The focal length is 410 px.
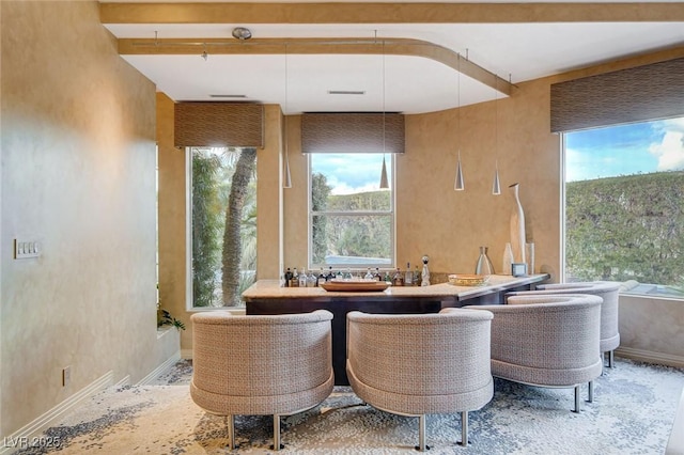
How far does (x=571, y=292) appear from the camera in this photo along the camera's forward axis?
3221 millimetres

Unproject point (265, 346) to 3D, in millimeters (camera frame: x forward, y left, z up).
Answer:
(2199, 412, -643)

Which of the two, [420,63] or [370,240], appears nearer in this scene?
[420,63]

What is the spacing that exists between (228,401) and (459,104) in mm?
4184

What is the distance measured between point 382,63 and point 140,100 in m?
2.27

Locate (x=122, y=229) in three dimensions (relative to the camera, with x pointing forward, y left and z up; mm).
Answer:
(3465, 1866, -14)

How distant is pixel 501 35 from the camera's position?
132 inches

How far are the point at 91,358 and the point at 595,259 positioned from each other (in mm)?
4659

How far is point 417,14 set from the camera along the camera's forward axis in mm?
3174

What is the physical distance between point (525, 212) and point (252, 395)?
3.64m

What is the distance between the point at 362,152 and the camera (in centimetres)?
520

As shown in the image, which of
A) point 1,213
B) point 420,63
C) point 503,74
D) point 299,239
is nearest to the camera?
point 1,213

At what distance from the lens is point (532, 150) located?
14.8 feet

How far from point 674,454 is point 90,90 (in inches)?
148

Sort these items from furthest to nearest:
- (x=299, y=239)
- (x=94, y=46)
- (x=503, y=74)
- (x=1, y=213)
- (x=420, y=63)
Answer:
(x=299, y=239)
(x=503, y=74)
(x=420, y=63)
(x=94, y=46)
(x=1, y=213)

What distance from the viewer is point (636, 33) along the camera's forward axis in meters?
3.37

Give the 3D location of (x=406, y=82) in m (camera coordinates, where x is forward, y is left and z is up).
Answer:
(4.13, -0.66, 1.47)

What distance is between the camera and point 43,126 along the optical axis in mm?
2541

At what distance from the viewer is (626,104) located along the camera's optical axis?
12.8 ft

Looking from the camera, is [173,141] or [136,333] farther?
[173,141]

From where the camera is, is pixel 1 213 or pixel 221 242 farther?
pixel 221 242

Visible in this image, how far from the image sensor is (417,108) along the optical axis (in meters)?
5.08

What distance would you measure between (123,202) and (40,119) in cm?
106
